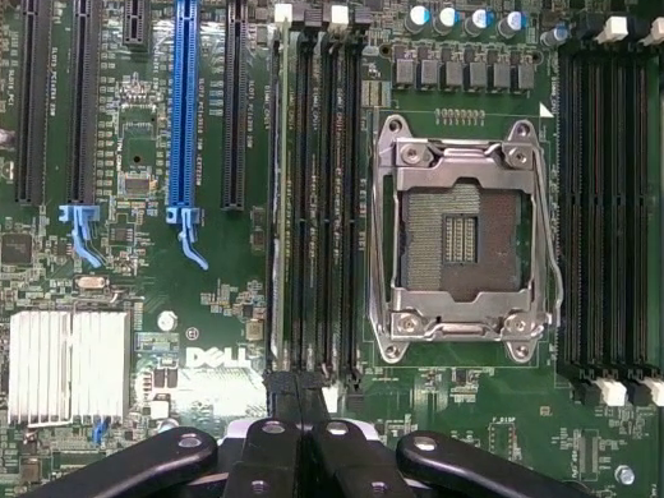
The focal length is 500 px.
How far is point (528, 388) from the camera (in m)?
0.213
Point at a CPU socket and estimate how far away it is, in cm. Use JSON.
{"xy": [462, 266], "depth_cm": 21.0}
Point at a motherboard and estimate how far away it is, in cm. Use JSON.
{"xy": [238, 138], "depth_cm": 20.7}
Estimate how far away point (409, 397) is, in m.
0.210
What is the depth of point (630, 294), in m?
0.213
